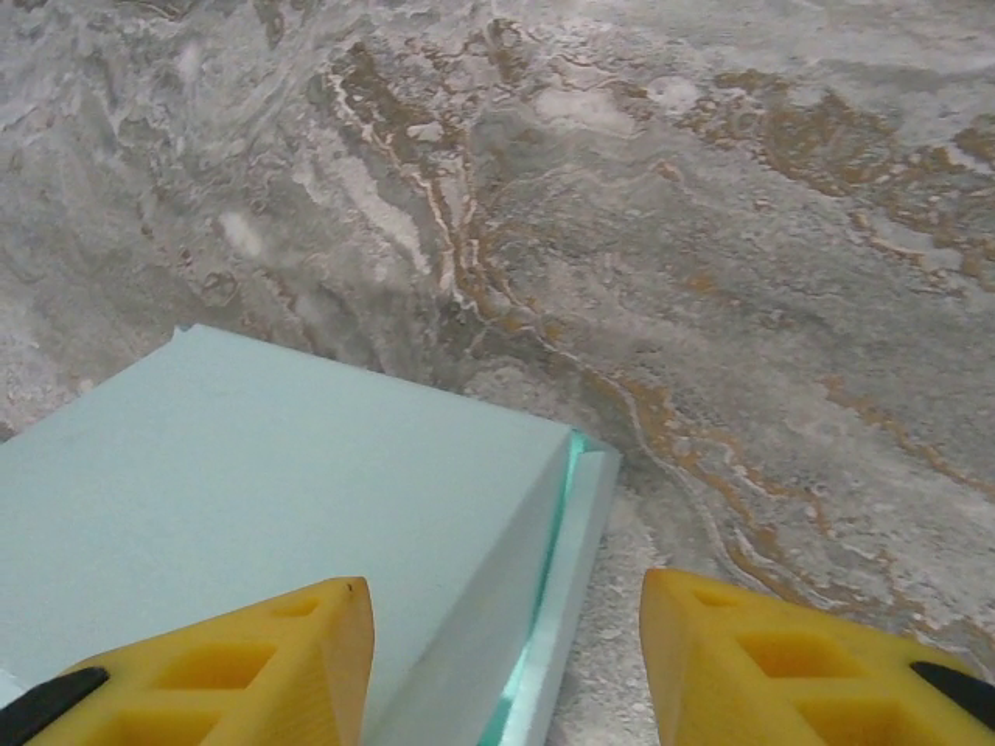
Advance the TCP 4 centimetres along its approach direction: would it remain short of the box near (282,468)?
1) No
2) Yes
2
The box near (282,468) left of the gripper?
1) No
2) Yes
2
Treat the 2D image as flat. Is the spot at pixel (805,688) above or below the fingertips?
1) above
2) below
2
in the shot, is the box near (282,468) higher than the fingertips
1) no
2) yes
2
